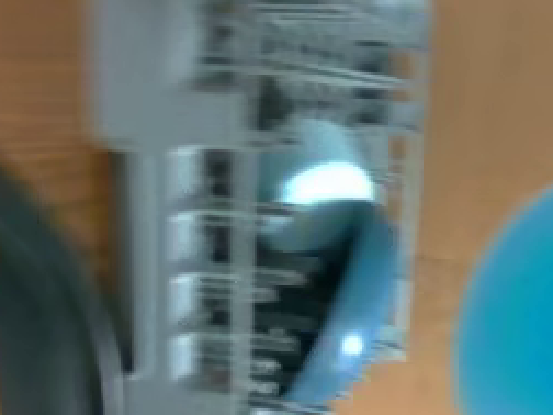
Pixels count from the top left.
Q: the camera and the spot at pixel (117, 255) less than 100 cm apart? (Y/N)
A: Y
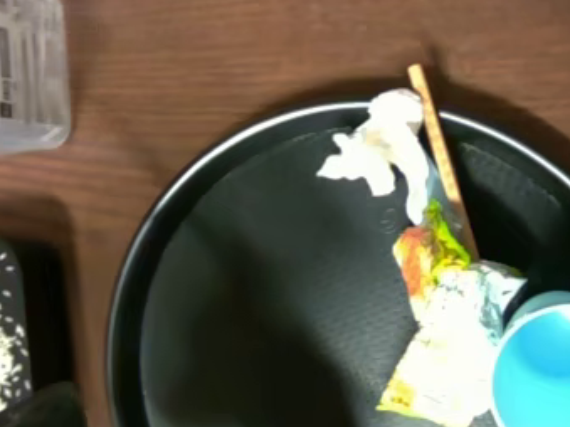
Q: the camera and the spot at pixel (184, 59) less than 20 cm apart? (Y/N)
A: N
